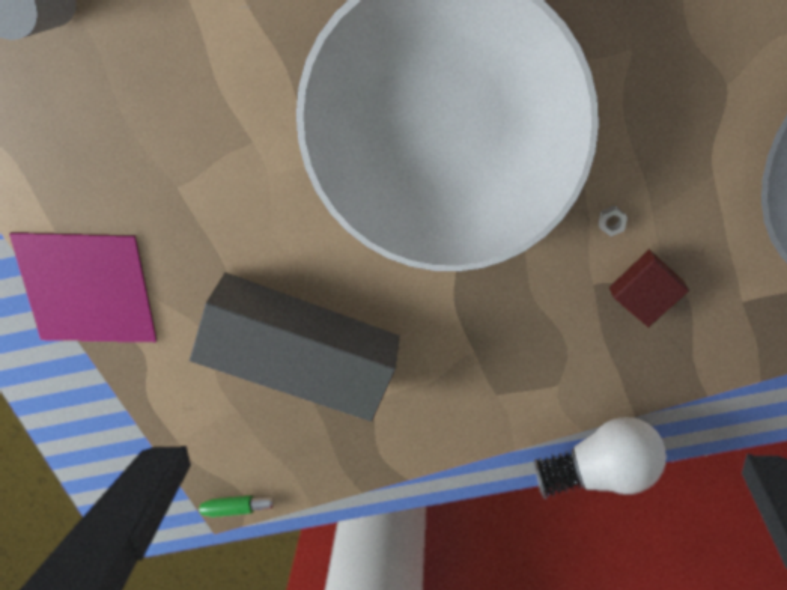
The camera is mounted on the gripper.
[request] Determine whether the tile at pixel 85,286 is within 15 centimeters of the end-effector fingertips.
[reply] No.
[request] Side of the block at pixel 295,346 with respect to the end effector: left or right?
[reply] Left.
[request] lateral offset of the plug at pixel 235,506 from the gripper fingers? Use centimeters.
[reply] Left by 15.3 centimeters.
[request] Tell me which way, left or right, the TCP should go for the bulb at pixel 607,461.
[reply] Right.
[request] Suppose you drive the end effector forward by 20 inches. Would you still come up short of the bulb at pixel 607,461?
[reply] No.
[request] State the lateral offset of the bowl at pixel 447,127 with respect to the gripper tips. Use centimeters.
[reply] Left by 1.3 centimeters.
